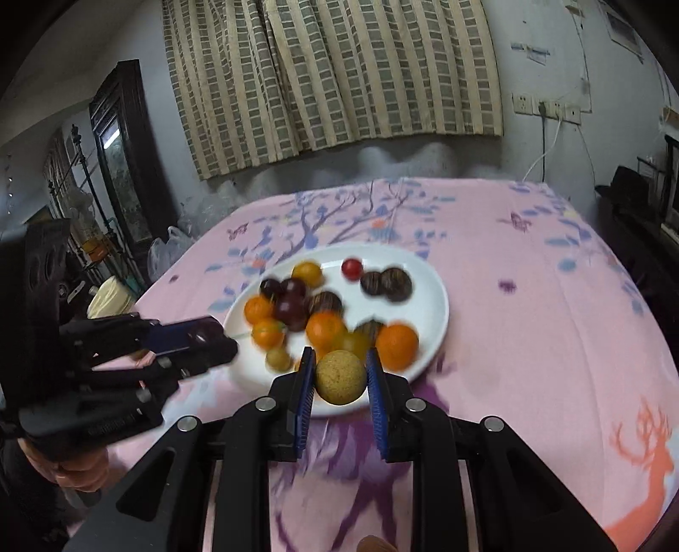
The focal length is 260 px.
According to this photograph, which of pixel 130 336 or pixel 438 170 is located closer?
pixel 130 336

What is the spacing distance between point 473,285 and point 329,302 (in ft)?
0.59

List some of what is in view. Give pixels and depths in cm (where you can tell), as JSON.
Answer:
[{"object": "cream jar", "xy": [108, 295]}, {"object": "small round yellow-brown fruit", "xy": [340, 377], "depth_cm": 10.7}, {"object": "pink tablecloth", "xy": [531, 297], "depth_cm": 25.1}]

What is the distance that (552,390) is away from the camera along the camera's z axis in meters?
0.16

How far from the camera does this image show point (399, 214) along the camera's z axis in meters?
0.48

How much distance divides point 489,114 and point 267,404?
3.303 ft

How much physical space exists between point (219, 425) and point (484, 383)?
0.21 m

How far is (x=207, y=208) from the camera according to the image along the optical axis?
1144 mm

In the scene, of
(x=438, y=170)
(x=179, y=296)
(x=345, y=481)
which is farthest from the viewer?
(x=438, y=170)

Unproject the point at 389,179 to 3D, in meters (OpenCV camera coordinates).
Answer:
(0.121, -0.273, 0.607)

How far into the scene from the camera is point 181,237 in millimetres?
1142

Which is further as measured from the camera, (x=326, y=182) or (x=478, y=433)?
(x=326, y=182)

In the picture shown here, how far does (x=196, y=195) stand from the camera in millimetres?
1341

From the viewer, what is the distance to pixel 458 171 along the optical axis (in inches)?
36.35

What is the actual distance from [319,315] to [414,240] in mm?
228

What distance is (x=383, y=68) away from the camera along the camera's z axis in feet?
2.21

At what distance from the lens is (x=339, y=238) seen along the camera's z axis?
1.505 ft

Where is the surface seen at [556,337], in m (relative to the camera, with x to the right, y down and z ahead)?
(0.225, 0.050, 0.200)
